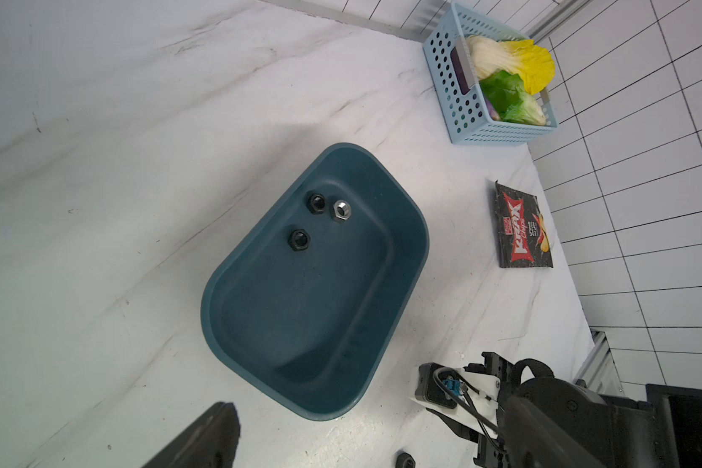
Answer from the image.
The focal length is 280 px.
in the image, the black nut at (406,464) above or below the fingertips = Below.
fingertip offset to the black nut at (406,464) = Right 5.2 cm / down 27.9 cm / forward 13.3 cm.
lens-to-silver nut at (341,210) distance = 35.9 cm.
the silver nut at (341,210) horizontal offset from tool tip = Left 2.5 cm.
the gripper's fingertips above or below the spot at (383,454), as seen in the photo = Above.
